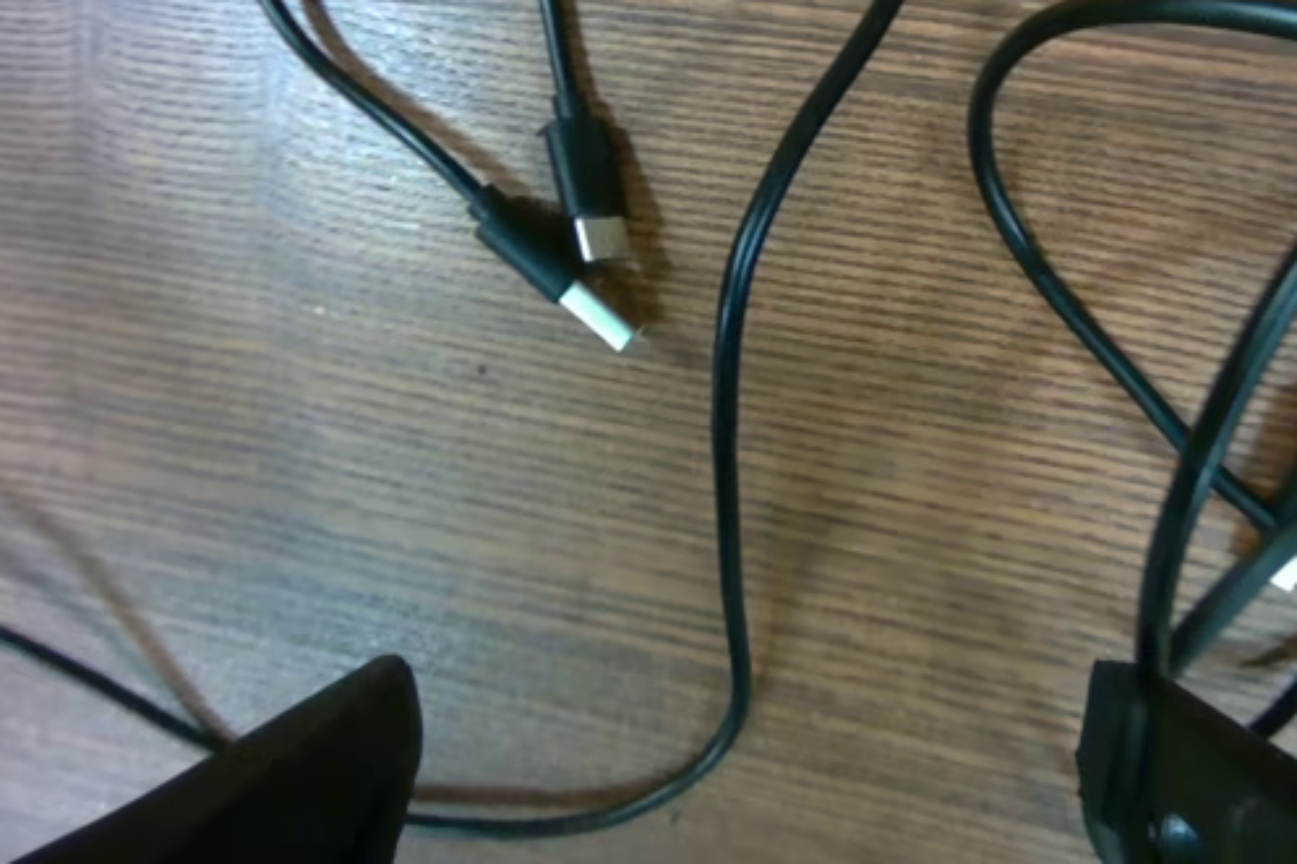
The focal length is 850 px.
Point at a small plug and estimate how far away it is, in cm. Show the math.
Pixel: (578, 134)
Edges: (569, 98), (605, 258)
Size in the image = sqrt((605 - 569)**2 + (258 - 98)**2) = 164 px
True size ~ 2.6 cm
Distance = focal length * true size / size in the image = 850 * 2.6 / 164 = 13.5 cm
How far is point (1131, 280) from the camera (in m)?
0.131
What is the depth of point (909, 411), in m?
0.139
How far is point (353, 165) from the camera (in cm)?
14.5
